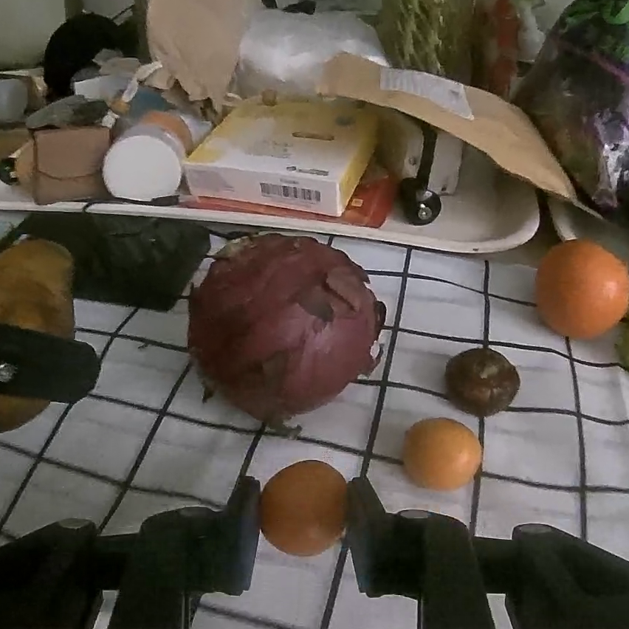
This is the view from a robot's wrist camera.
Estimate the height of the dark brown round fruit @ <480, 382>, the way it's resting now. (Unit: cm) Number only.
1.7

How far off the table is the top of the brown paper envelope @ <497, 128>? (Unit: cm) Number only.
8.9

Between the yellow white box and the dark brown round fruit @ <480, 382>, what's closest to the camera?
dark brown round fruit

